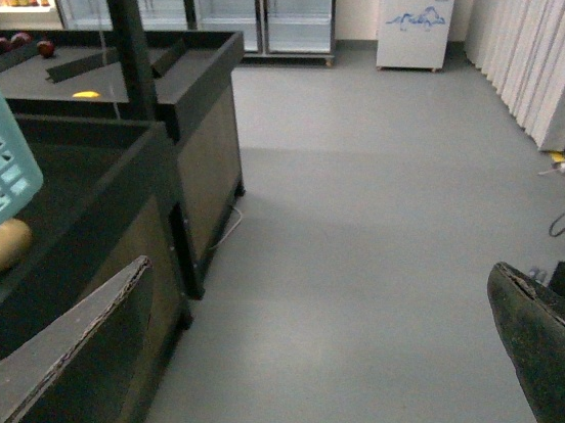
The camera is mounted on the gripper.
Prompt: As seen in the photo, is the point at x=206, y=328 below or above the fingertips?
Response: Below.

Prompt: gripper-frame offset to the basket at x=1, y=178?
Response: Left 25.3 cm, down 10.0 cm, forward 22.5 cm.

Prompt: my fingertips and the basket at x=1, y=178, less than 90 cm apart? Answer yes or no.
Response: Yes.

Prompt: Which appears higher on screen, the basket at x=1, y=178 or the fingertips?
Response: The basket at x=1, y=178.

